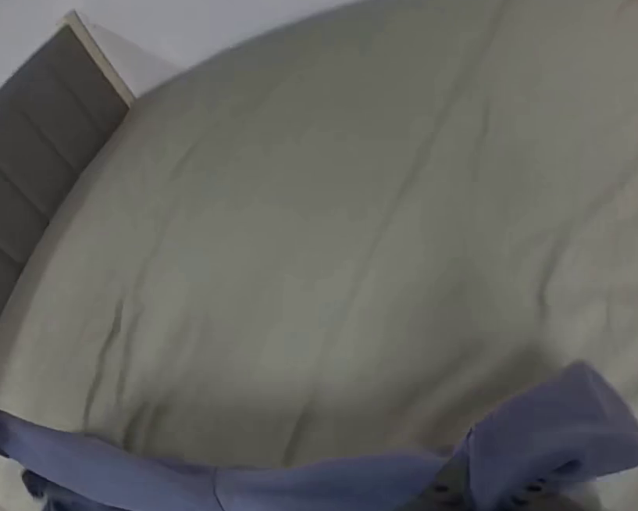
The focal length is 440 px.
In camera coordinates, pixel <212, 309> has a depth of 51 cm.
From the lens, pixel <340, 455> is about 33 cm away.
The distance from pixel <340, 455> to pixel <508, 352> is 15 cm.
